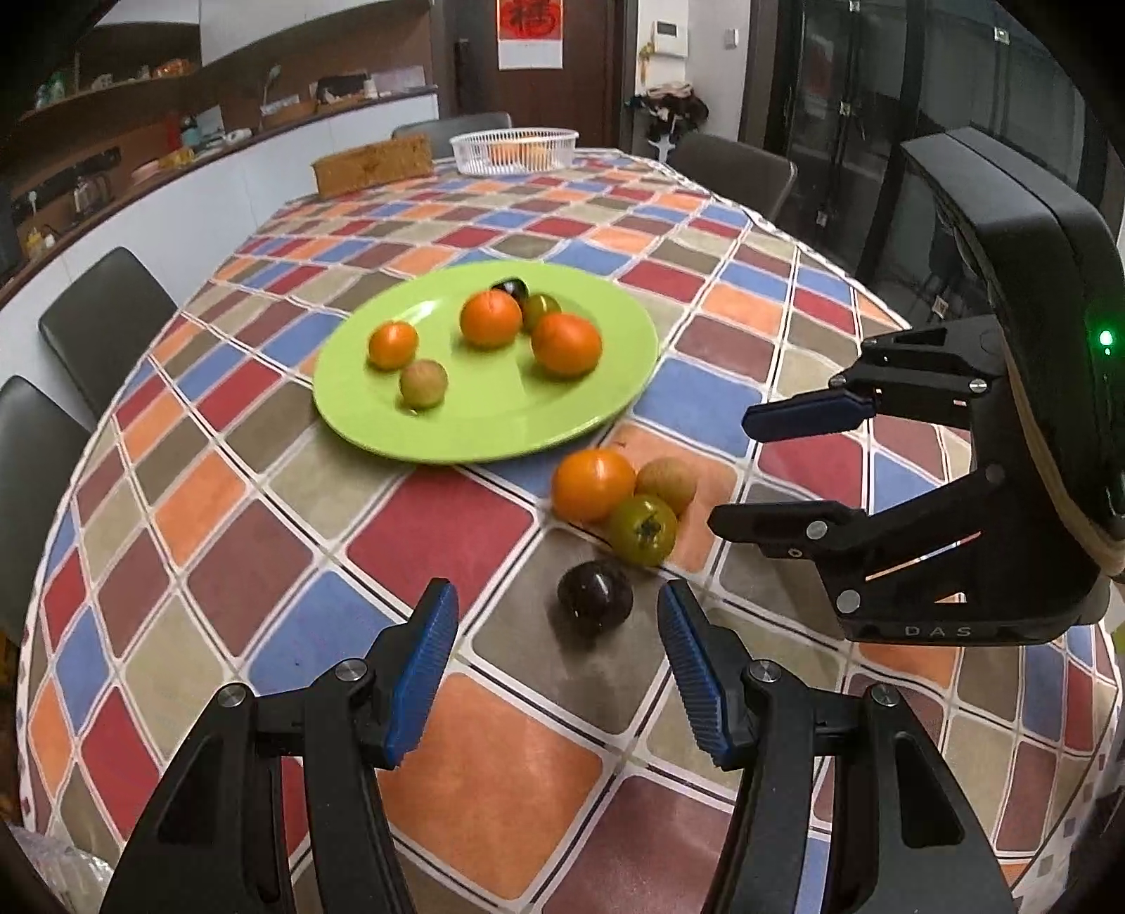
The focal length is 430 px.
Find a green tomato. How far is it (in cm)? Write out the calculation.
Position in the image: (642, 525)
Edge pixels: (617, 505), (667, 555)
Apparent size = √((667 − 617)² + (555 − 505)²) = 71 px
True size ≈ 2.8 cm
Depth = focal length × true size / apparent size = 430 × 2.8 / 71 = 17.0 cm
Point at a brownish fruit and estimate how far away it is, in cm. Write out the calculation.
Position in the image: (666, 477)
Edge pixels: (643, 466), (694, 496)
Apparent size = √((694 − 643)² + (496 − 466)²) = 59 px
True size ≈ 2.6 cm
Depth = focal length × true size / apparent size = 430 × 2.6 / 59 = 18.9 cm
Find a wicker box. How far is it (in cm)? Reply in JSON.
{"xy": [392, 159], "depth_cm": 66.6}
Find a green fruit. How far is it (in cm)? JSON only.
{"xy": [529, 306], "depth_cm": 26.9}
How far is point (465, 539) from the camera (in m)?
0.189
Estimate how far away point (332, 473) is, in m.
0.213
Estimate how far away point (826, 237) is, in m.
1.272
